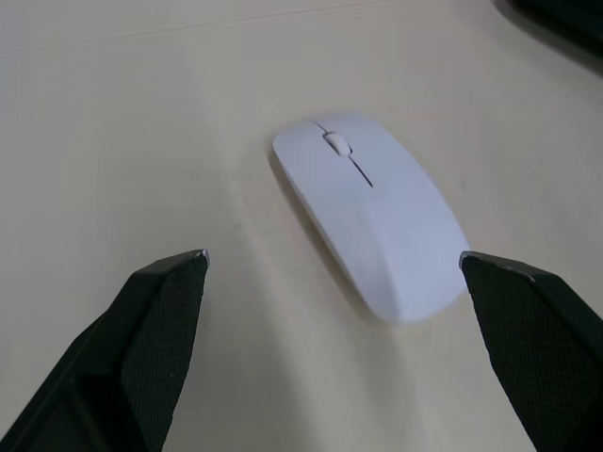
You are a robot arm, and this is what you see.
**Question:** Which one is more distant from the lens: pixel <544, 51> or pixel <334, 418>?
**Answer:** pixel <544, 51>

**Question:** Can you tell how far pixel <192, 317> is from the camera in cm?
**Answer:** 8.9

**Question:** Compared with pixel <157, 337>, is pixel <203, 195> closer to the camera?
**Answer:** No.

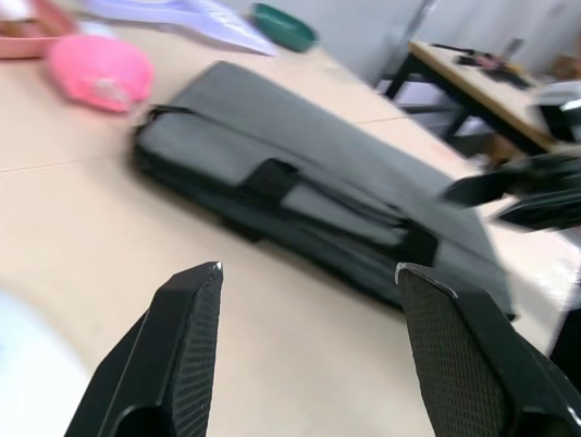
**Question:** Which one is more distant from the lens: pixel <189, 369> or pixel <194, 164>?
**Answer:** pixel <194, 164>

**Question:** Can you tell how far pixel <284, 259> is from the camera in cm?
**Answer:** 36.1

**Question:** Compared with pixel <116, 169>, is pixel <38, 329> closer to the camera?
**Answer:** Yes.

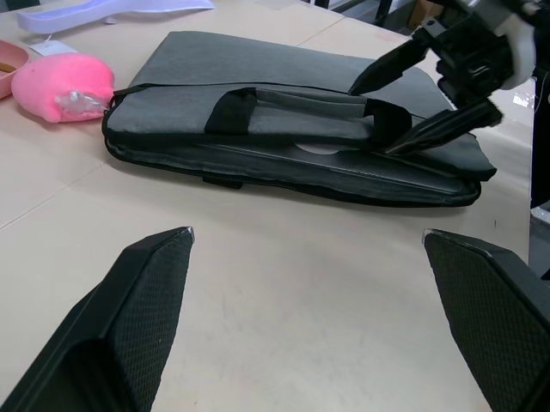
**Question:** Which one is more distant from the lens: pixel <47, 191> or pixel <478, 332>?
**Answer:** pixel <47, 191>

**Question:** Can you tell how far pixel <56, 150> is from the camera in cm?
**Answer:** 33.9

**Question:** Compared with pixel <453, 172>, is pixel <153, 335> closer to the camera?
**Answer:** Yes.

